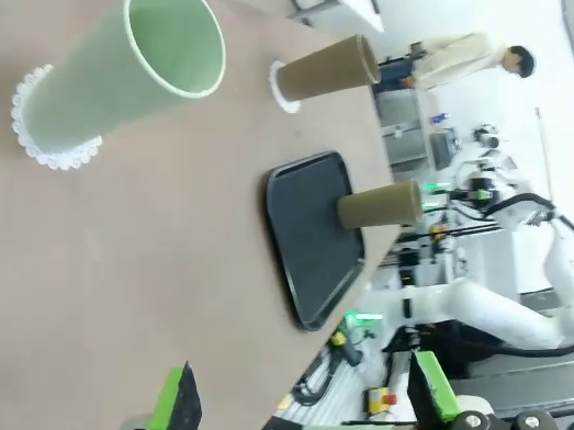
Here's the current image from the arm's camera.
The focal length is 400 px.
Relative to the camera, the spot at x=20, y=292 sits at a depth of 25.2 cm.
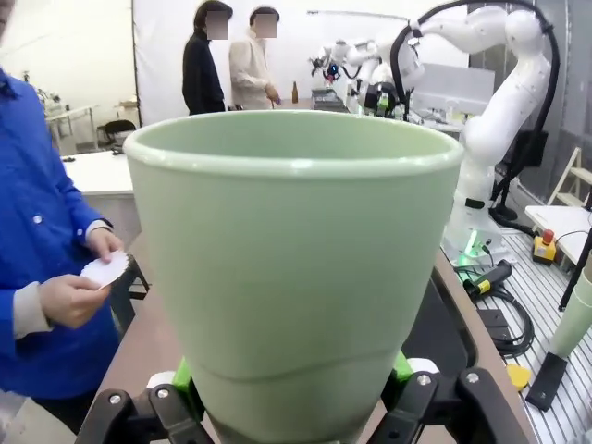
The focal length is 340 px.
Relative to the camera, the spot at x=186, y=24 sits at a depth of 242.6 cm.
